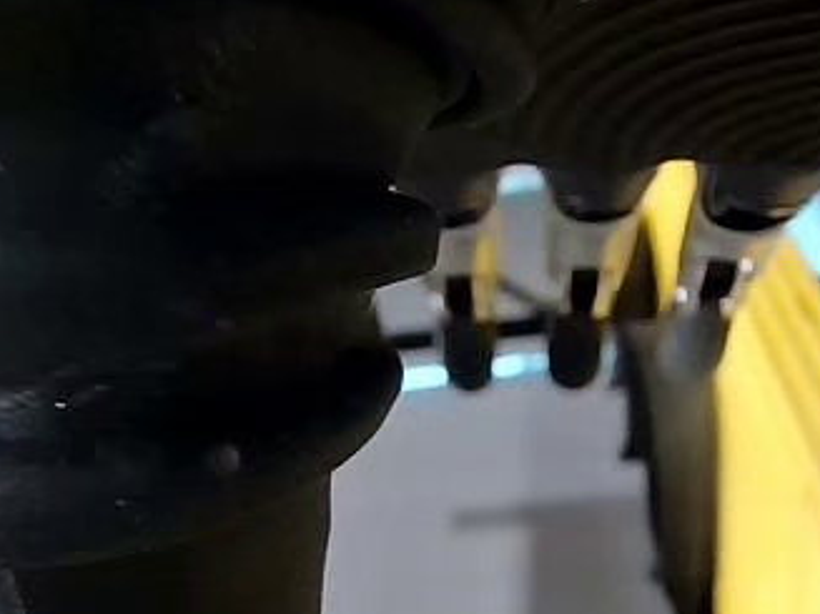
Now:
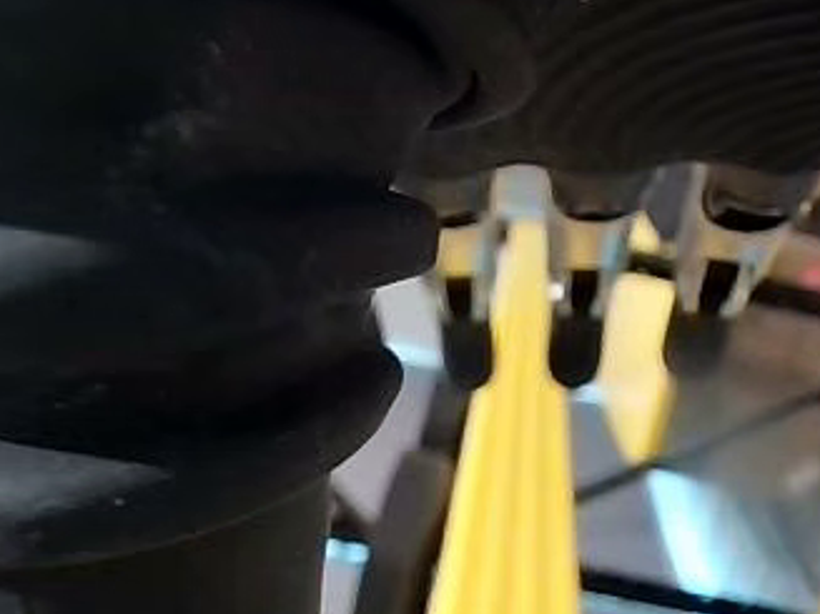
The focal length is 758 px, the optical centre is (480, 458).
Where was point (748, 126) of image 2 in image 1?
on the gripper
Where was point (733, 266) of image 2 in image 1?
on the gripper
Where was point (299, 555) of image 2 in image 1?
on the gripper
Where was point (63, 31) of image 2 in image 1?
on the gripper
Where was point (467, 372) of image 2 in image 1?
on the gripper
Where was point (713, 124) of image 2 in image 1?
on the gripper
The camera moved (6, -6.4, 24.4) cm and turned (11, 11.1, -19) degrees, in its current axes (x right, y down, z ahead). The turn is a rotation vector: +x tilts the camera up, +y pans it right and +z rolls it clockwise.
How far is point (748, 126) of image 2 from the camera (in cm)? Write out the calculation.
Same point in image 1: it moves with the camera, so can't triangulate
Depth ~ 8.1 cm
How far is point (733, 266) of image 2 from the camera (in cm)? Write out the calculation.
Same point in image 1: it moves with the camera, so can't triangulate
Depth ~ 12.6 cm
